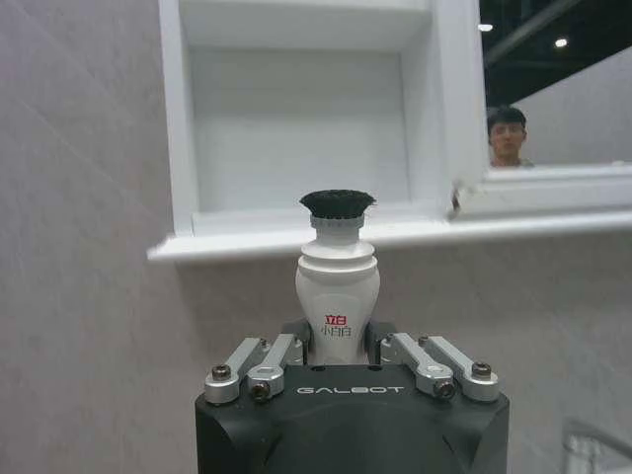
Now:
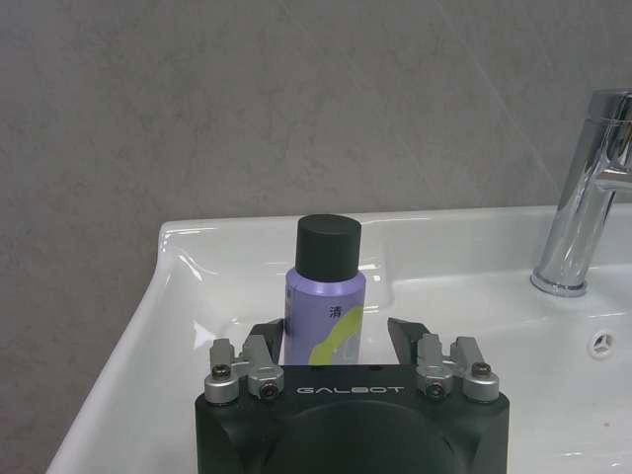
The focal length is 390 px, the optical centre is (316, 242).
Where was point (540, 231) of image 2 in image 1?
out of view
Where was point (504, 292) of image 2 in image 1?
out of view
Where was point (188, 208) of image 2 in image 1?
out of view
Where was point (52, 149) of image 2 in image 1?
out of view
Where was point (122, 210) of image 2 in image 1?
out of view
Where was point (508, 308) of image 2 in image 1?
out of view
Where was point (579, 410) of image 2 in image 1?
out of view
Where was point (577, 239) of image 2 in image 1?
out of view
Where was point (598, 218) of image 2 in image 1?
out of view
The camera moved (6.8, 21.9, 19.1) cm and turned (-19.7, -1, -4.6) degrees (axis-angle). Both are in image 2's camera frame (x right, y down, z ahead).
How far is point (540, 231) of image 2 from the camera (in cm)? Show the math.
Match in image 1: out of view, so can't triangulate
Depth ~ 41.6 cm
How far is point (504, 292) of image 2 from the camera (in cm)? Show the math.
Match in image 1: out of view, so can't triangulate
Depth ~ 39.1 cm
